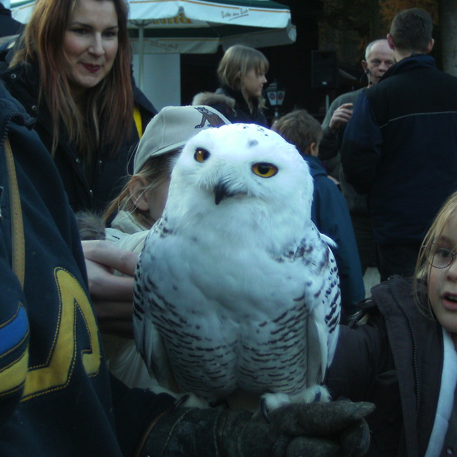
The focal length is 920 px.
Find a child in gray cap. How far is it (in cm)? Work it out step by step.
Pixel: (148, 211)
Edge pixels: (116, 376), (171, 108)
Apparent span = √((171 − 116)² + (376 − 108)²) = 274 px
True span ≈ 41.7 cm
Distance = focal length × true span / apparent span = 920 × 41.7 / 274 = 140.0 cm
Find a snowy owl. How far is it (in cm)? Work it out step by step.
Pixel: (238, 273)
Edge pixels: (234, 124), (242, 390)
Apparent span = √((242 − 234)² + (390 − 124)²) = 266 px
True span ≈ 34.7 cm
Distance = focal length × true span / apparent span = 920 × 34.7 / 266 = 120.0 cm
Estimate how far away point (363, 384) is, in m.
1.334
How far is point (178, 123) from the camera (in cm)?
138.4
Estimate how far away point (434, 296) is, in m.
1.335
